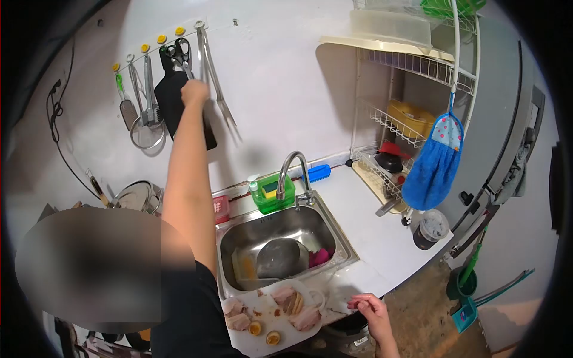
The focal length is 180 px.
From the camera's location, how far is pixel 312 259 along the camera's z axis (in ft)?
2.31

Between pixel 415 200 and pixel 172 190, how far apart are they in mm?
607

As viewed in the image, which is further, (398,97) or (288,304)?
(398,97)

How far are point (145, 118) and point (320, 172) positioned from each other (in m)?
0.72

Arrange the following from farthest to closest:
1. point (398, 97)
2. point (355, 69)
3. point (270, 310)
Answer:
point (398, 97) → point (355, 69) → point (270, 310)

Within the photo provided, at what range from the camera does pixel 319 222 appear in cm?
71.7

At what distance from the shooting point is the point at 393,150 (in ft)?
2.49

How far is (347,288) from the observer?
0.46 metres

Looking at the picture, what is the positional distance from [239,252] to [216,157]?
394 mm

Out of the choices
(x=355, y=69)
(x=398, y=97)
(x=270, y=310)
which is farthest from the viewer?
(x=398, y=97)

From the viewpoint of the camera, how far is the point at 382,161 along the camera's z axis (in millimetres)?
716

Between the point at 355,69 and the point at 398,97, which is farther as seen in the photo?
the point at 398,97

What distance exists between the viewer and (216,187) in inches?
28.39

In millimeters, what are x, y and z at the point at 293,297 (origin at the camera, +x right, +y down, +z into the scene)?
(25, 307, 456)

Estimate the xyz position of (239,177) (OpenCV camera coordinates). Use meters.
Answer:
(-0.182, -0.049, 0.727)

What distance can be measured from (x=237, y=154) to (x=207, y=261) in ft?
1.70

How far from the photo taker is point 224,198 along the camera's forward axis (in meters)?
0.73

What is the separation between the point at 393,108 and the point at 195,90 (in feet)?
2.00

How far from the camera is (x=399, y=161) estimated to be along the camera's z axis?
68.9cm

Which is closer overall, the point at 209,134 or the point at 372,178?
the point at 209,134

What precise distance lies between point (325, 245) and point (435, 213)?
17.32 inches

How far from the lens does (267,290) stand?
0.48 meters

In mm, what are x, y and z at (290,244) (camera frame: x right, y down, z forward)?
(23, 214, 686)
